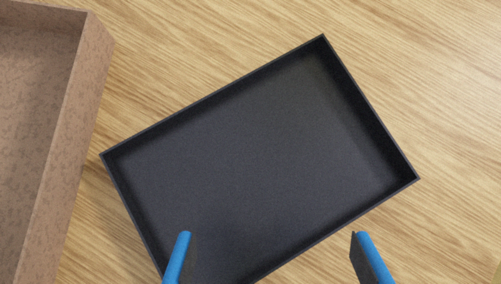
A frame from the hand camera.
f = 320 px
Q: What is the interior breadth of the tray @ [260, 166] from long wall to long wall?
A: 13.7 cm
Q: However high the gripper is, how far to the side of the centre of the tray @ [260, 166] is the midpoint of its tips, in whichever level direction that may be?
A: 4.9 cm
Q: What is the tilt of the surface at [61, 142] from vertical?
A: 0°
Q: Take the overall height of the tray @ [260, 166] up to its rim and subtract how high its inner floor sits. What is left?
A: 1.8 cm
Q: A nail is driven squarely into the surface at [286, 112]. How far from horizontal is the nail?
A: 90°
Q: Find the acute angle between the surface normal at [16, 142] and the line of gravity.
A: 0°
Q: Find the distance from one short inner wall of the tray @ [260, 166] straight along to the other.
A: 20.2 cm
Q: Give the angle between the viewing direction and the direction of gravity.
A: 11°
